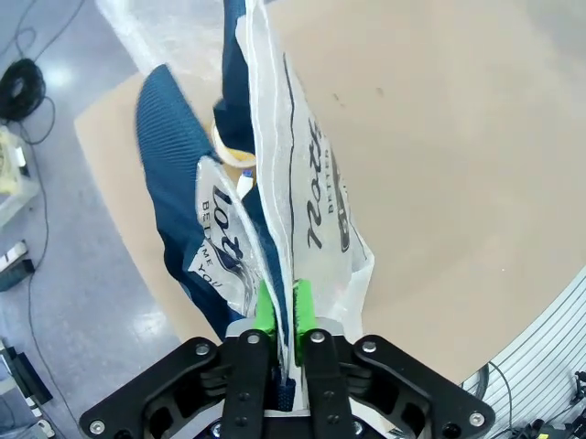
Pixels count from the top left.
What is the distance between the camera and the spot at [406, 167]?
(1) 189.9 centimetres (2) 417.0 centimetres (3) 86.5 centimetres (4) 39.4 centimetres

(4)

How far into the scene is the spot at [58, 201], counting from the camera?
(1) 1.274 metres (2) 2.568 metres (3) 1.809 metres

(1)

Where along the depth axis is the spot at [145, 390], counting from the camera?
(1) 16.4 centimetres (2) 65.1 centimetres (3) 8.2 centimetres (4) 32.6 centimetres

(3)

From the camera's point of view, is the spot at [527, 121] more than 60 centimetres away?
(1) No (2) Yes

(1)

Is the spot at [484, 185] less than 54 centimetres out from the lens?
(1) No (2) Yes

(2)

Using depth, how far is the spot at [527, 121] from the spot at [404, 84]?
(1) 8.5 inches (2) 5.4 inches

(1)

